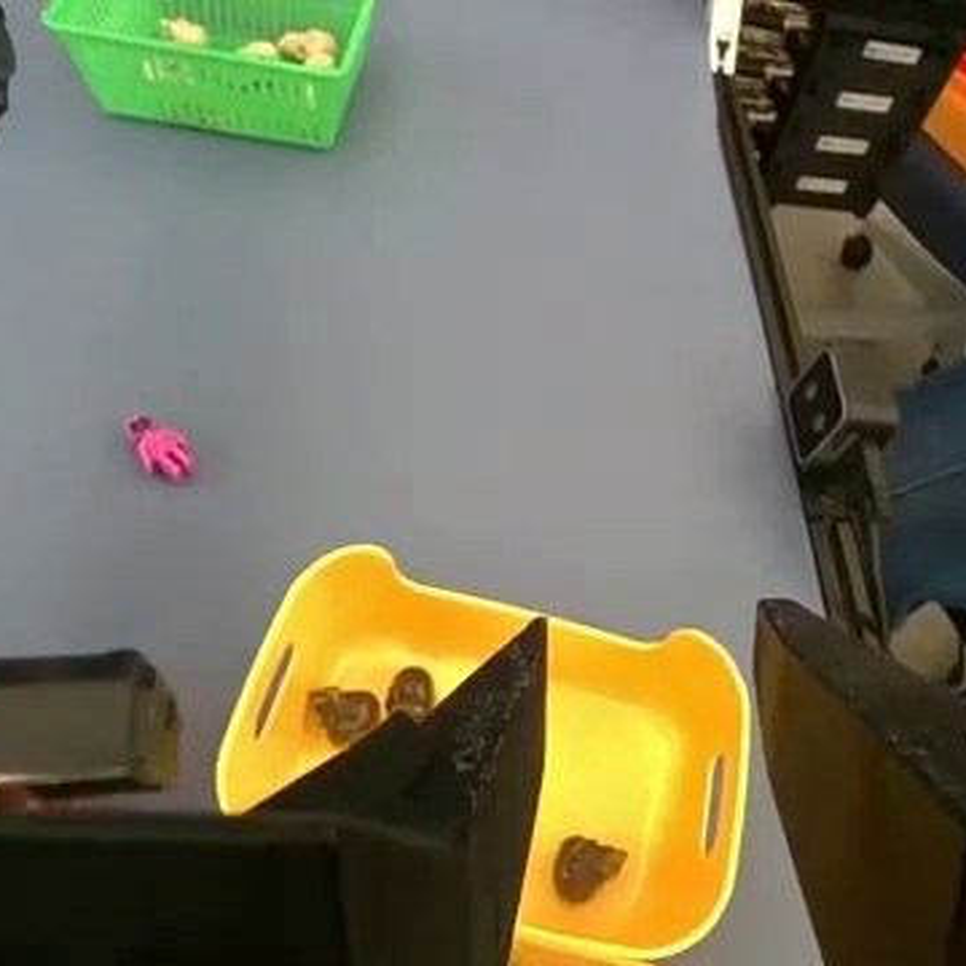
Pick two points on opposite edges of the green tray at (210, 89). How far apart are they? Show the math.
Physical size ≈ 14.7 cm
Edges: (81, 73), (358, 73)
Size in pixels = 358 - 81 = 277 px
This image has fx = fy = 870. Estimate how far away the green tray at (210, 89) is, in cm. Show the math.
Depth = focal length * physical size / size in pixels = 870 * 14.7 / 277 = 46.2 cm
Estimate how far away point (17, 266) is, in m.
0.412
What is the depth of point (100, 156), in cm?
46.2
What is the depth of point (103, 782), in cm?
14.7
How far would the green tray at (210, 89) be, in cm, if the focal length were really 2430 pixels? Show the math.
Depth = focal length * physical size / size in pixels = 2430 * 14.7 / 277 = 129.0 cm
